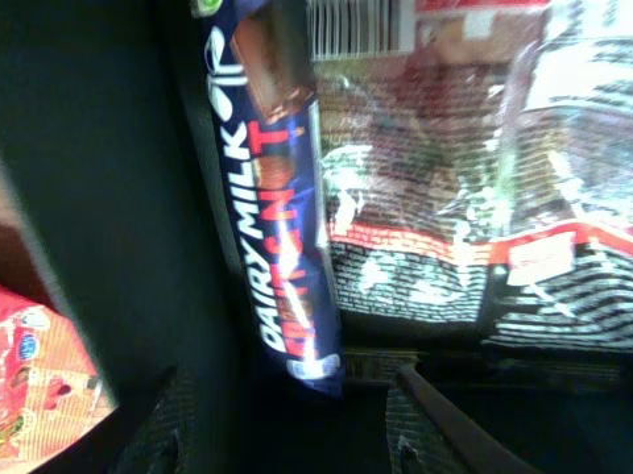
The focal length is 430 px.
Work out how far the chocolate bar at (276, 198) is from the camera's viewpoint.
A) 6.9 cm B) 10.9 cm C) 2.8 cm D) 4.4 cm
B
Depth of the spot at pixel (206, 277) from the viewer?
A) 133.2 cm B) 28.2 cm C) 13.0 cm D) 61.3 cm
C
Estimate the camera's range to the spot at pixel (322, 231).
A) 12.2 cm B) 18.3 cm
A
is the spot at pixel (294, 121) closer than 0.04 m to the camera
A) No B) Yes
A
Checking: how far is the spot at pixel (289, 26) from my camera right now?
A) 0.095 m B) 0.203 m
A
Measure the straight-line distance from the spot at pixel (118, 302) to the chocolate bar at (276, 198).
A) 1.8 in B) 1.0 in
A
